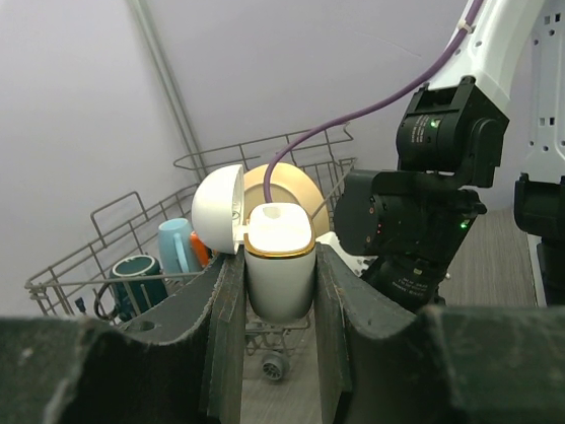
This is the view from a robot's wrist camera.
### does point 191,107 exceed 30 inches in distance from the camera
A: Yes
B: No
A

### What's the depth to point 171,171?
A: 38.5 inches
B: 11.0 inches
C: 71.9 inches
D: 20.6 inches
A

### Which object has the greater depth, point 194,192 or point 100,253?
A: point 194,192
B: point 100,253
A

